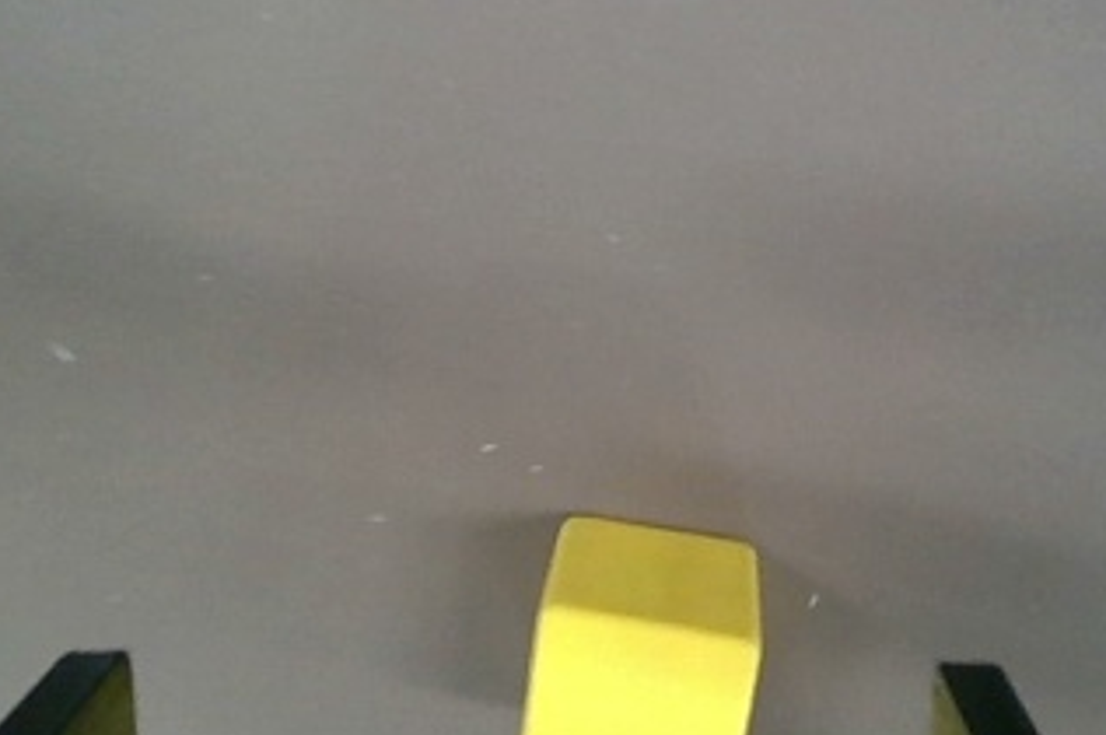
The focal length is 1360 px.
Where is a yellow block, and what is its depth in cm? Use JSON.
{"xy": [645, 635], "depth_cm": 29.8}
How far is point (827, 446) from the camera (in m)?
0.337
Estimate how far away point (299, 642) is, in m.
0.357
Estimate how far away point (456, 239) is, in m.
0.330
